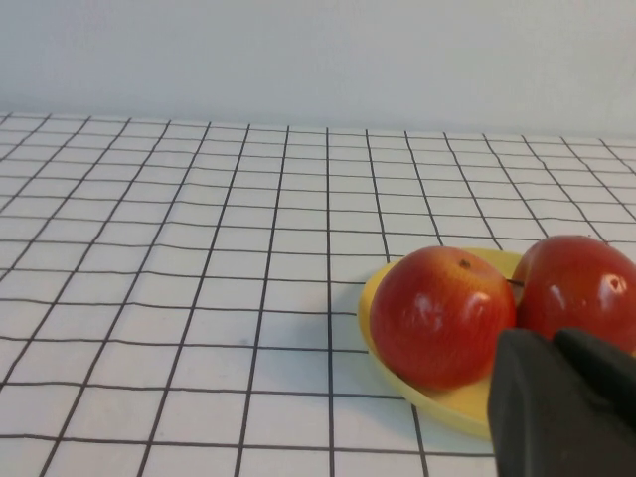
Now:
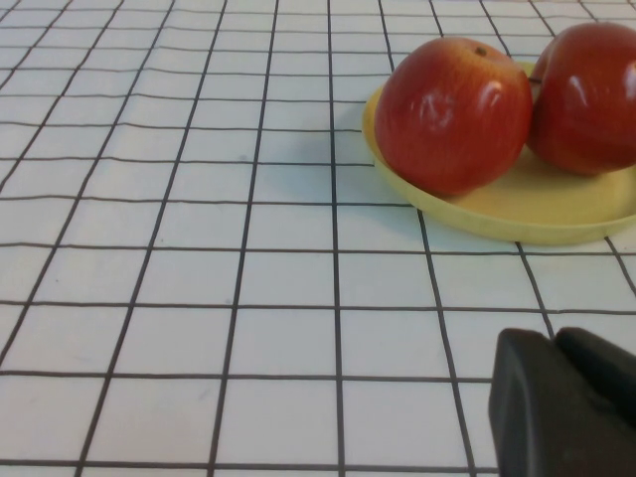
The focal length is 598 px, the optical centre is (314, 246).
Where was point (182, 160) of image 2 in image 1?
[186, 343]
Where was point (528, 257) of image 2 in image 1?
hidden
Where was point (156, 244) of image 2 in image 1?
[156, 439]
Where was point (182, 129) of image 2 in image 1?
[187, 309]
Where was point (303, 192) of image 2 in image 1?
[301, 380]
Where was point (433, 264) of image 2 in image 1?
[427, 467]
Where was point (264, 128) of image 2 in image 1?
[265, 309]
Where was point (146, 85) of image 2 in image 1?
[156, 262]
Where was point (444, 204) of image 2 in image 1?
[436, 404]
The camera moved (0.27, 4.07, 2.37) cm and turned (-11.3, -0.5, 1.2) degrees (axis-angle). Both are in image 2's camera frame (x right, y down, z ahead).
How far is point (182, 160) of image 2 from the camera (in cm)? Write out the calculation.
Same point in image 1: (186, 343)
Lens distortion: small
Corrected for the turn = (186, 343) rotated by (11.3, 0.5, -1.2) degrees = (194, 227)
Parallax in y = 227 - 160 = 67 px
Pixels from centre = 227 - 246 = -19 px
Depth = (focal length × move down - pixels from centre × move ahead) / parallax = (598 × 4.07 - (-19) × 2.37) / 67 = (2433.86 - (-45.03)) / 67 = 2478.89 / 67 = 37.0 cm
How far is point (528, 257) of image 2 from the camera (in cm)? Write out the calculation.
Same point in image 1: hidden, so can't triangulate
Estimated depth ≈ 31.2 cm
